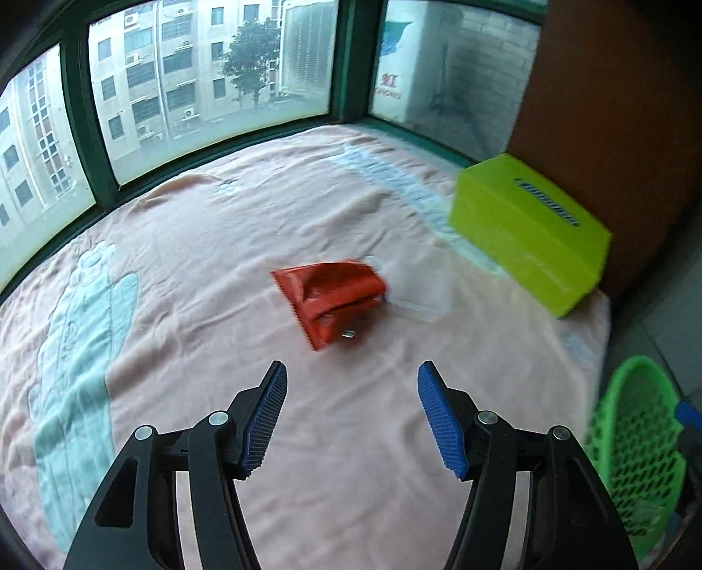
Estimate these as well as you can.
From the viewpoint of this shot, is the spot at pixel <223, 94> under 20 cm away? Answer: Nope.
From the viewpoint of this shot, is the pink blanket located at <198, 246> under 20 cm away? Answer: Nope.
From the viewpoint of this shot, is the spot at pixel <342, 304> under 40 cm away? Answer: Yep.
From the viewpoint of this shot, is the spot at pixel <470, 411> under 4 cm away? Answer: Nope.
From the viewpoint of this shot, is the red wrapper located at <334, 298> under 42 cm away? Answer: Yep.
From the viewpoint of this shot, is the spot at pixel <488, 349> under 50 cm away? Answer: Yep.
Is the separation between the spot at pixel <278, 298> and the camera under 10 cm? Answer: Nope.
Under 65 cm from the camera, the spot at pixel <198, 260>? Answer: Yep.
